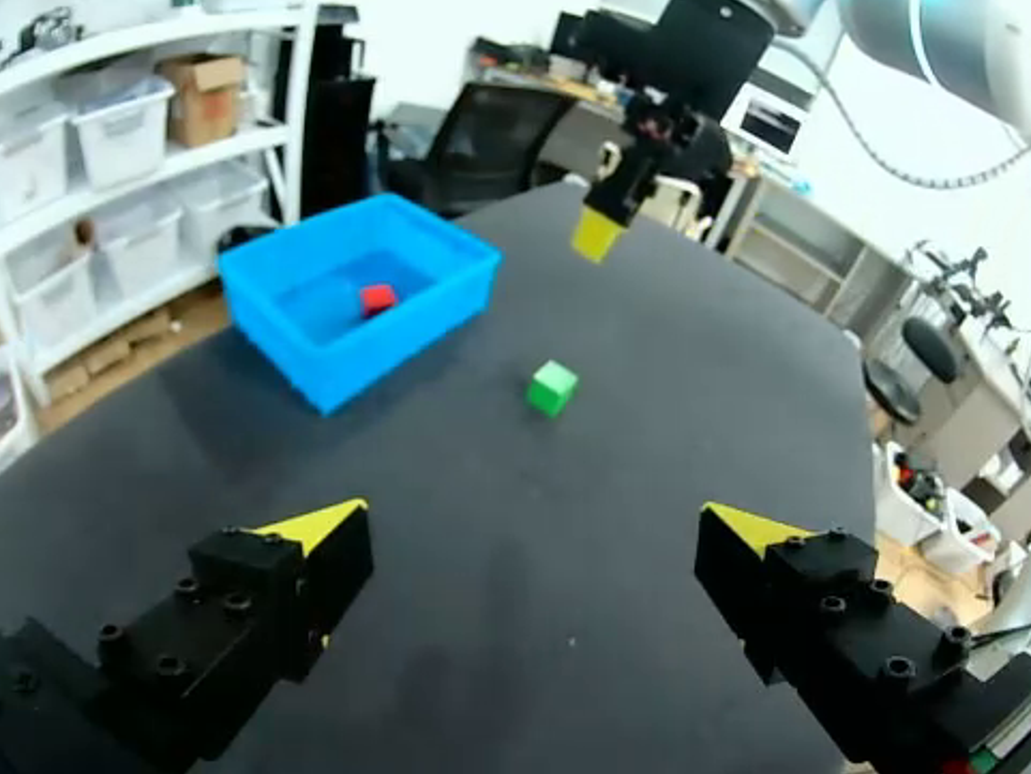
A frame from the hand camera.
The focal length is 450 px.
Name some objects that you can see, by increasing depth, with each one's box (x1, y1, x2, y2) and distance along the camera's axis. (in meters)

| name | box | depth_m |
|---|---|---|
| green cube | [527, 360, 579, 418] | 0.385 |
| red cube | [360, 283, 399, 317] | 0.404 |
| blue plastic bin | [219, 195, 502, 414] | 0.415 |
| cardboard box | [159, 54, 246, 148] | 0.901 |
| clear plastic storage box | [171, 161, 270, 259] | 1.210 |
| black office chair | [864, 317, 960, 427] | 1.226 |
| black office chair | [377, 84, 577, 217] | 1.350 |

